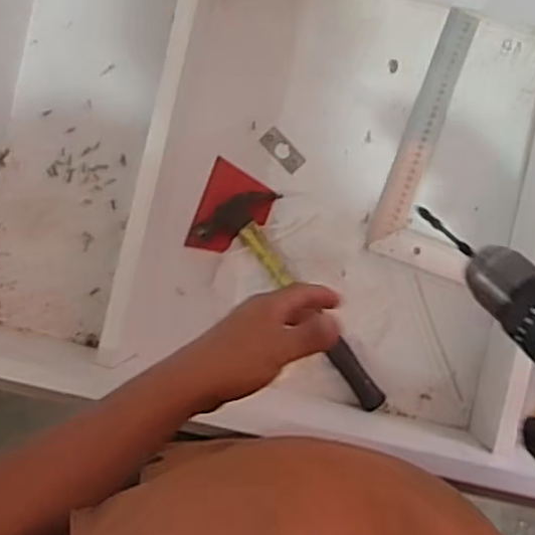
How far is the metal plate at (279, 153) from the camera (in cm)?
81.2
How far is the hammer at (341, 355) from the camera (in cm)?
79.5
